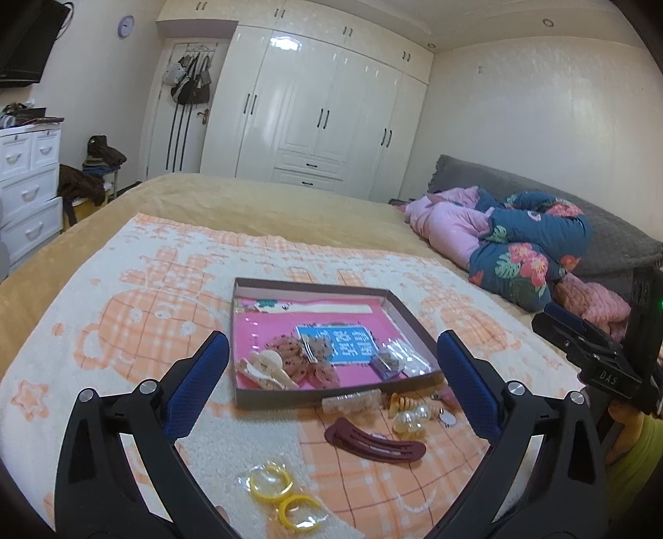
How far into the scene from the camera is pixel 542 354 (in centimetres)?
43.7

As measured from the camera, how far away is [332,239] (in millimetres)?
842

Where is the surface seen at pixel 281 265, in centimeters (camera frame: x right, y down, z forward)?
(-11.1, 0.4, 56.1)

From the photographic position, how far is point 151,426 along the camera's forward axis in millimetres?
46

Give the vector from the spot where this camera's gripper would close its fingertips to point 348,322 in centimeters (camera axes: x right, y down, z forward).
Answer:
(3.0, 6.7, 30.7)

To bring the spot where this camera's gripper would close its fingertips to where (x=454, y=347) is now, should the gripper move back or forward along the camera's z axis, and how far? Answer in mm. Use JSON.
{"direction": "back", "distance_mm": 39}

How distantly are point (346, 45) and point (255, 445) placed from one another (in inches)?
127.18

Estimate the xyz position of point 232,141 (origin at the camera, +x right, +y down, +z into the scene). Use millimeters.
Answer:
(-1019, -1269, 2281)

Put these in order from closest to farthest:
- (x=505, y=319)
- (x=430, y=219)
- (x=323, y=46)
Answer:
(x=505, y=319) < (x=430, y=219) < (x=323, y=46)

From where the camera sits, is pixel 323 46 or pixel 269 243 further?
pixel 323 46

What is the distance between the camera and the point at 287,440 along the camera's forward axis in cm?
20.9

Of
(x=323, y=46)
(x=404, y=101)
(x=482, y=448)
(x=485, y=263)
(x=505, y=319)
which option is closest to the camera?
(x=482, y=448)

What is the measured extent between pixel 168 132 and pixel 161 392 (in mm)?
3455

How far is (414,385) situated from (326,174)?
2.711 metres

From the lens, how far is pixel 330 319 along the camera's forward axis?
1.422 ft

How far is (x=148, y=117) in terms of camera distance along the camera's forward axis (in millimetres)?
2165

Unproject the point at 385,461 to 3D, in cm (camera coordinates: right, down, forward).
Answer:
(5.7, 20.6, 20.3)

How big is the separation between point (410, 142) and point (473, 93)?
3.574ft

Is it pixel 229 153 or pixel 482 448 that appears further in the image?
pixel 229 153

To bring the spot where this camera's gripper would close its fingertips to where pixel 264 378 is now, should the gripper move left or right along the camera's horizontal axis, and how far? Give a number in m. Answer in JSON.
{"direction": "left", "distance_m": 0.069}

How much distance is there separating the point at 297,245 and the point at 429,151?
258.5 centimetres

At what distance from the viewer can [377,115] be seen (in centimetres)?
258.2

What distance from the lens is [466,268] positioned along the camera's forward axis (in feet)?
2.921

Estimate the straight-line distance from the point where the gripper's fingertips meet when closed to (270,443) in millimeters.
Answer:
168

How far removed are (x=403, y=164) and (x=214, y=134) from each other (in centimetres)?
224.4

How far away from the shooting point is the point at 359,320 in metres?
0.452

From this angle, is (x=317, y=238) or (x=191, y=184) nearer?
(x=317, y=238)
